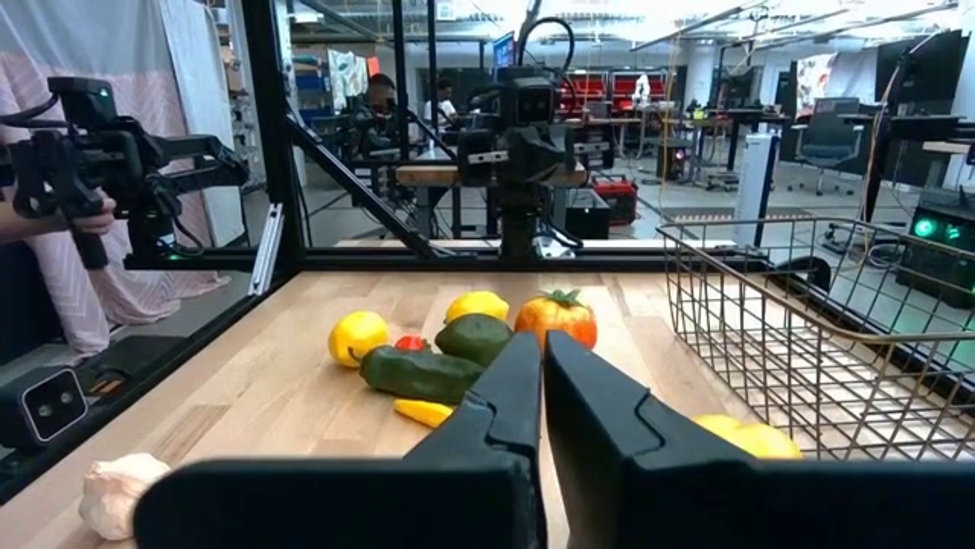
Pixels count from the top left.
To be level with the green vegetable at (473, 337), the gripper must still advance 320 mm.
The green vegetable at (473, 337) is positioned to the gripper's left.
